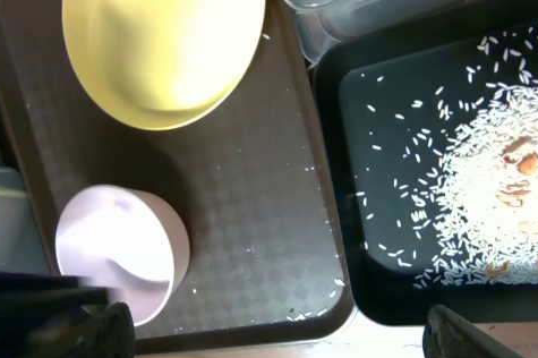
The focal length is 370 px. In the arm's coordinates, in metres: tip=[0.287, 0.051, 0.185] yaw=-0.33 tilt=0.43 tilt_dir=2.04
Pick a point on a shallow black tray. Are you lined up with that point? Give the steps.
Shallow black tray: pixel (419, 52)
Going straight down, the gripper lands at: (355, 217)
Error right in the image ~ 0.039 m
Error up in the image ~ 0.116 m
Image right, in the arm's axes = (cos(yaw), sin(yaw)) = (cos(-0.33), sin(-0.33)) = (0.946, -0.324)
Image up, in the arm's axes = (-sin(yaw), cos(yaw)) = (0.324, 0.946)
Move = error right * image right + error up * image up = 0.039 * (0.946, -0.324) + 0.116 * (0.324, 0.946) = (0.074, 0.097) m
Target = tip + move = (0.287, 0.051) + (0.074, 0.097) = (0.361, 0.148) m
Distance to move = sqrt(0.074**2 + 0.097**2) = 0.122 m
Lined up (within 0.02 m)? 0.122 >= 0.02, so no
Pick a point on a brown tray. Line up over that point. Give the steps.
Brown tray: pixel (236, 168)
Going straight down, the gripper lands at: (355, 217)
Error right in the image ~ -0.098 m
Error up in the image ~ 0.035 m
Image right, in the arm's axes = (cos(yaw), sin(yaw)) = (cos(-0.33), sin(-0.33)) = (0.946, -0.324)
Image up, in the arm's axes = (-sin(yaw), cos(yaw)) = (0.324, 0.946)
Move = error right * image right + error up * image up = -0.098 * (0.946, -0.324) + 0.035 * (0.324, 0.946) = (-0.081, 0.065) m
Target = tip + move = (0.287, 0.051) + (-0.081, 0.065) = (0.206, 0.116) m
Distance to move = sqrt((-0.081)**2 + 0.065**2) = 0.104 m
Lined up already (within 0.02 m)? 0.104 >= 0.02, so no
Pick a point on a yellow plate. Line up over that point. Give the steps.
Yellow plate: pixel (162, 51)
Going straight down, the gripper lands at: (355, 217)
Error right in the image ~ -0.163 m
Error up in the image ~ 0.131 m
Image right, in the arm's axes = (cos(yaw), sin(yaw)) = (cos(-0.33), sin(-0.33)) = (0.946, -0.324)
Image up, in the arm's axes = (-sin(yaw), cos(yaw)) = (0.324, 0.946)
Move = error right * image right + error up * image up = -0.163 * (0.946, -0.324) + 0.131 * (0.324, 0.946) = (-0.112, 0.177) m
Target = tip + move = (0.287, 0.051) + (-0.112, 0.177) = (0.175, 0.228) m
Distance to move = sqrt((-0.112)**2 + 0.177**2) = 0.209 m
Lined up already (within 0.02 m)? 0.209 >= 0.02, so no
